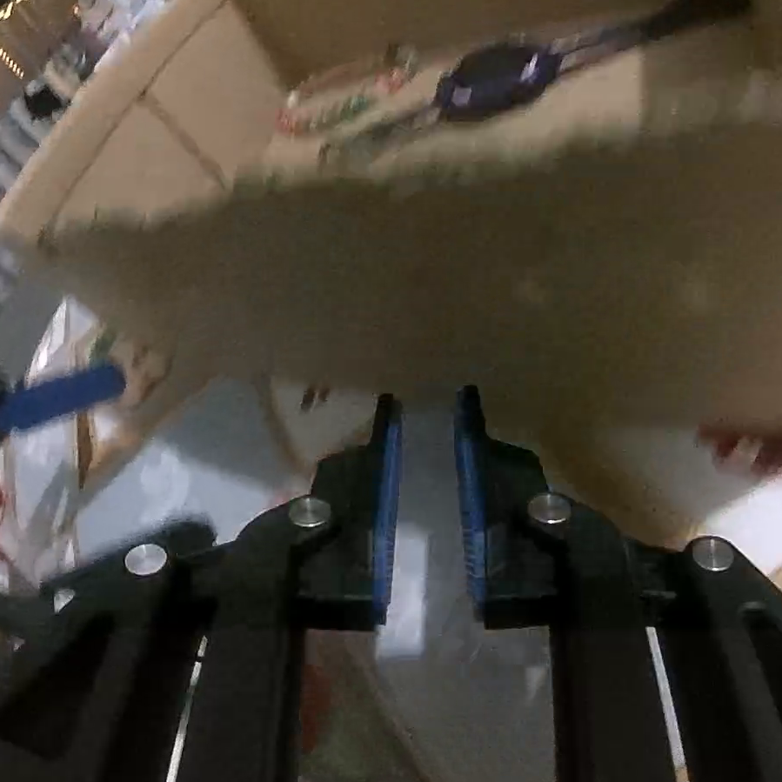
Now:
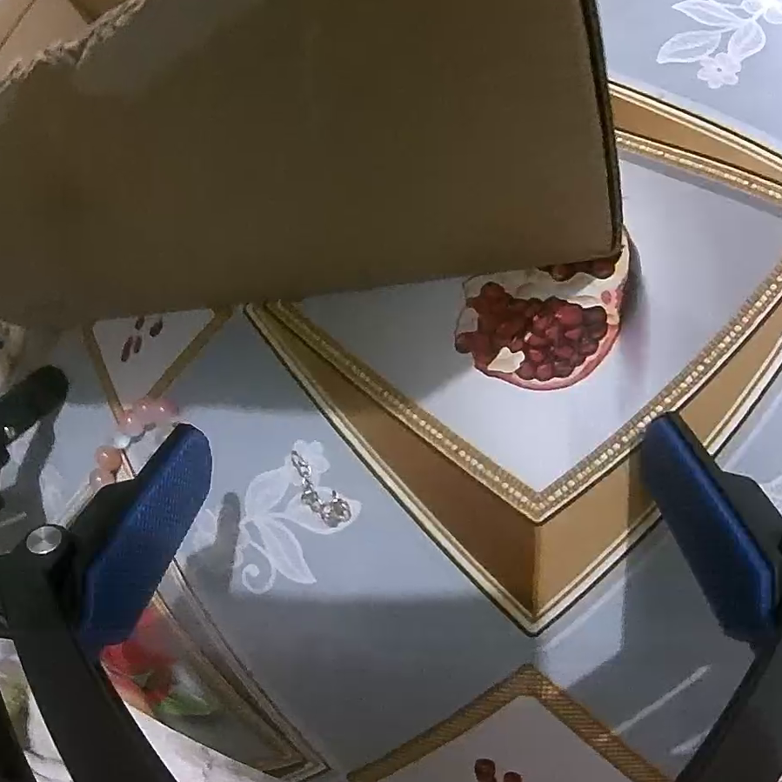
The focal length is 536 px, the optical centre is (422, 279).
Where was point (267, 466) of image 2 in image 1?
hidden
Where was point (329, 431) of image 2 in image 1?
hidden
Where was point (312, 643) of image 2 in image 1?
[503, 715]
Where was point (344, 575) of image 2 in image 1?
hidden
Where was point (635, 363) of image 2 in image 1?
out of view
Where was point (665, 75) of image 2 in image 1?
out of view
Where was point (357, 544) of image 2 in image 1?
hidden
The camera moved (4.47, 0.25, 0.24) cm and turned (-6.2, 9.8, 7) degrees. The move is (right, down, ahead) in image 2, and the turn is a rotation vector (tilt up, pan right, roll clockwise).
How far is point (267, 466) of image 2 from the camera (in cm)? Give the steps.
In image 1: hidden, so can't triangulate
Estimated depth ≈ 14.5 cm
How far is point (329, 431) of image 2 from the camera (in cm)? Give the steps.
In image 1: hidden, so can't triangulate
Estimated depth ≈ 14.3 cm
